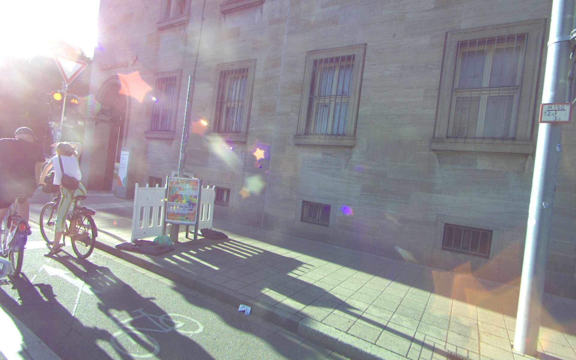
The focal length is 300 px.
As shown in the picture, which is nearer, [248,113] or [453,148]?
[453,148]

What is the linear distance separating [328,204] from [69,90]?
4493 cm

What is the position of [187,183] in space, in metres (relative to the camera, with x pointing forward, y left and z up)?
(5.79, 1.98, 0.09)

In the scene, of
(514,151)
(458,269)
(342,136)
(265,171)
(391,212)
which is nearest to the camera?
(514,151)

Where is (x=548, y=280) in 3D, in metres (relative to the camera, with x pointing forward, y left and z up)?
(3.12, -2.73, -0.94)

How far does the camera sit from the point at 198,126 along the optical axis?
9975 mm

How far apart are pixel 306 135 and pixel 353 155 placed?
1468 millimetres

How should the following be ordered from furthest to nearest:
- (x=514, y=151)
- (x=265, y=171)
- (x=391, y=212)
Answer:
(x=265, y=171), (x=391, y=212), (x=514, y=151)

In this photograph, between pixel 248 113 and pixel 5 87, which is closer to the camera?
pixel 248 113

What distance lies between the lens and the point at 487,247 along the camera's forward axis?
576 cm

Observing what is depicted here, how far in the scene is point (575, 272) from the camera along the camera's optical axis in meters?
4.99

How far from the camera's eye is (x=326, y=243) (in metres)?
7.34

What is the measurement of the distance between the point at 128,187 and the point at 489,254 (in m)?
11.6

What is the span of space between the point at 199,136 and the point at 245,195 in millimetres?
2797

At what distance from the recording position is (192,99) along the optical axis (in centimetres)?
592

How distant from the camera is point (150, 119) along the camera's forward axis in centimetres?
1133

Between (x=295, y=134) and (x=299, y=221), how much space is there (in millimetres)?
2252

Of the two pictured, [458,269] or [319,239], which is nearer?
[458,269]

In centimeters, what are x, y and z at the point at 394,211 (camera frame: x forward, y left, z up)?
(656, -232, -50)

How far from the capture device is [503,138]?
5.63m

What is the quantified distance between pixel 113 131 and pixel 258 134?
974cm

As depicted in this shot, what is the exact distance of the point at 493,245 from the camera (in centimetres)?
561

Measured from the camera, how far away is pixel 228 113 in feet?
31.2
